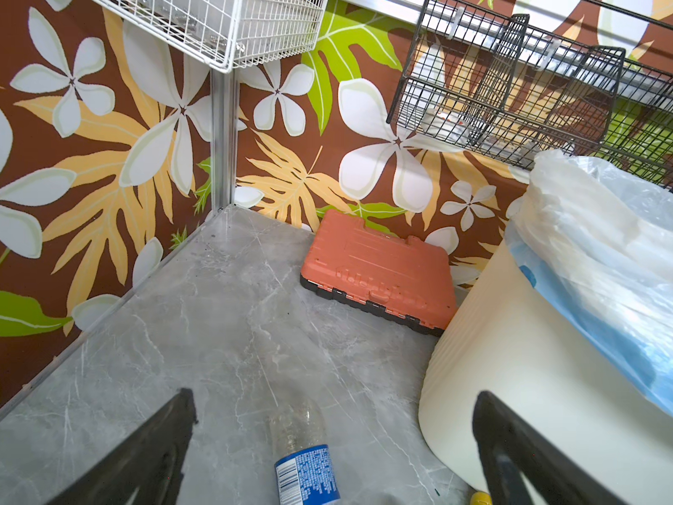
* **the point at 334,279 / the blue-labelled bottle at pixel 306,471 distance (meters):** 0.248
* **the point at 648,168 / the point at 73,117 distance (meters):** 0.754
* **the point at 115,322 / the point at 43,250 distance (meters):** 0.114
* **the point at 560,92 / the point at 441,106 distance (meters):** 0.165
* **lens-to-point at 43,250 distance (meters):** 0.294
